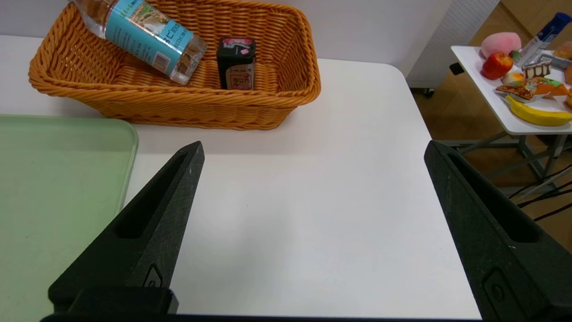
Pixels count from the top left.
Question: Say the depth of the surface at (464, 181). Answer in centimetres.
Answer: 9.8 centimetres

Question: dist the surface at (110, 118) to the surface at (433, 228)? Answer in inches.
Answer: 16.7 inches

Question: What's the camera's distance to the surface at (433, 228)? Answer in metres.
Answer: 0.354 metres

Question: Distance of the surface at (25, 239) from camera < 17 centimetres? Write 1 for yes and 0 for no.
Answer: 0

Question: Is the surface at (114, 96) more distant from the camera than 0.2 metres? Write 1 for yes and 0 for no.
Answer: 1

